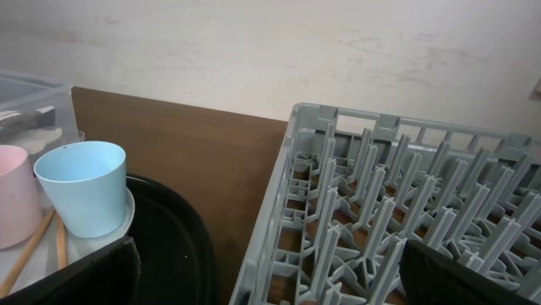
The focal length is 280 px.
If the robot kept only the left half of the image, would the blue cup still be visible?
yes
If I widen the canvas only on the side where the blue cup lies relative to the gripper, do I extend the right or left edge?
left
